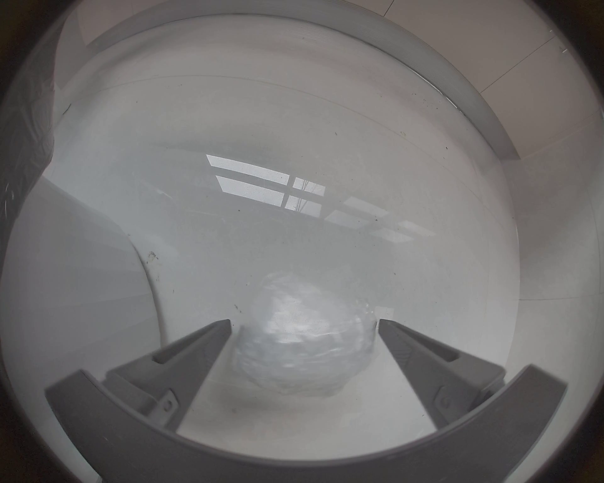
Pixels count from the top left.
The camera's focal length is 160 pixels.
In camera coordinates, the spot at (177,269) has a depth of 4 inches.
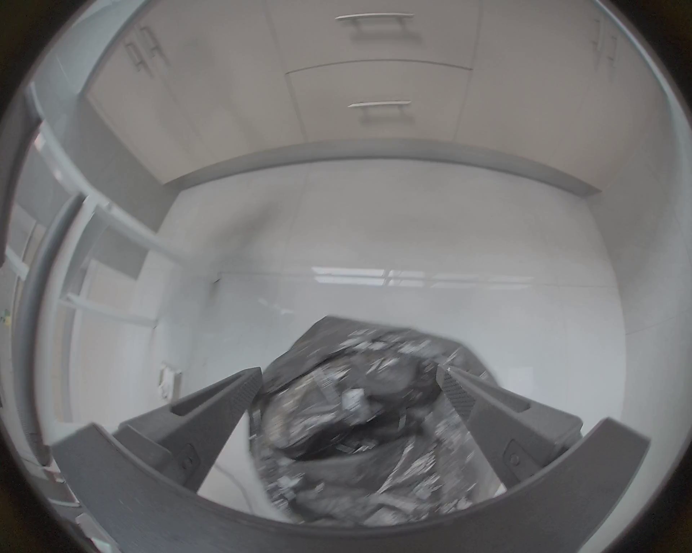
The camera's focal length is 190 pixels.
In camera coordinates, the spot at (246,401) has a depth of 3 inches.
